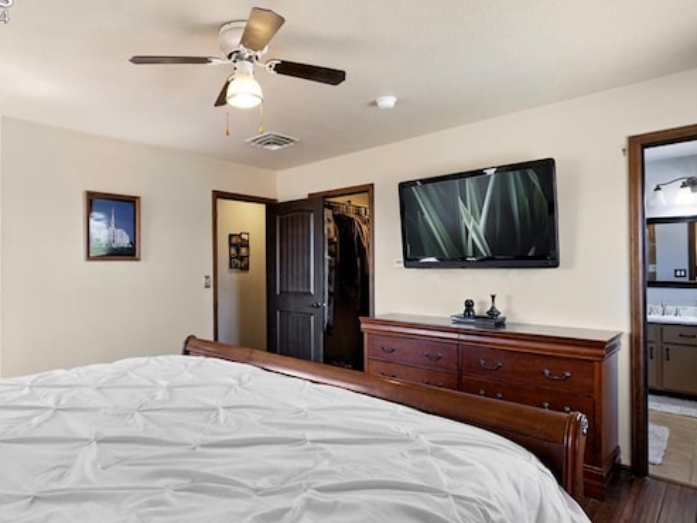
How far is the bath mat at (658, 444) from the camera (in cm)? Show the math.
Endpoints: (659, 425), (657, 465)
Actual size ≈ 28.6 cm
Size in the image = √((659 − 657)² + (465 − 425)²) = 40 px
Focal length ≈ 440 px
Depth = focal length × actual size / size in the image = 440 × 28.6 / 40 = 314.6 cm
